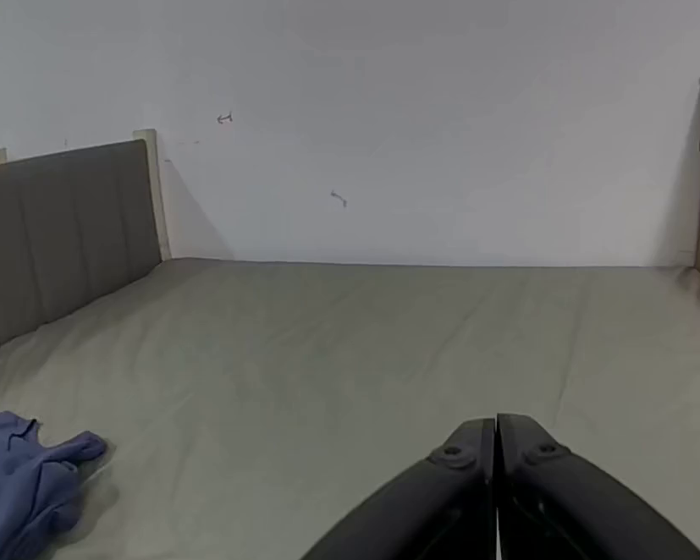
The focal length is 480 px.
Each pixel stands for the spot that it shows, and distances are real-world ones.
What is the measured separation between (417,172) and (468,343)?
52.2 centimetres

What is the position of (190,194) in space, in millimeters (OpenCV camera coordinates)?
(-484, -237, 1402)

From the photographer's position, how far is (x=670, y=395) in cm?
54.7

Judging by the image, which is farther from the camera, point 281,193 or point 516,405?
point 281,193

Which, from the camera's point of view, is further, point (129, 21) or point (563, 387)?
point (129, 21)

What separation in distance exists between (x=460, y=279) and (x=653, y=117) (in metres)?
0.607

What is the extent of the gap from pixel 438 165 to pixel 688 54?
2.220 ft

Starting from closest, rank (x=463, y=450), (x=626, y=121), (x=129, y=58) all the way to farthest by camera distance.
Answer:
(x=463, y=450), (x=626, y=121), (x=129, y=58)

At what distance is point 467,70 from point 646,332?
71.6cm

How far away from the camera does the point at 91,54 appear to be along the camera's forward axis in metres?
1.386

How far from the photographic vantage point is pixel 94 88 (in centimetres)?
141.9

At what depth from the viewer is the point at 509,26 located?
96.1cm

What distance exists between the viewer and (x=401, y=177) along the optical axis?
46.18 inches

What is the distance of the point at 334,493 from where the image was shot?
0.501 metres

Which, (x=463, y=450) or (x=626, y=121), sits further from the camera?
(x=626, y=121)

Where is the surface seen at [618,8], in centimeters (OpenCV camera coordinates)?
(58.4, -62.8, 85.3)

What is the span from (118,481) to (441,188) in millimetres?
931

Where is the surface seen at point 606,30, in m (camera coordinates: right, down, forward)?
(0.562, -0.575, 0.883)

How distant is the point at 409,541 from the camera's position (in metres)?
0.069

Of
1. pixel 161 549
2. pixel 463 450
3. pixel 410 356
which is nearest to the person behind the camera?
pixel 463 450

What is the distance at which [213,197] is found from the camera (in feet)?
4.525

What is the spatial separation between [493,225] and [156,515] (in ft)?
3.138

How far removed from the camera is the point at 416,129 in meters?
1.121
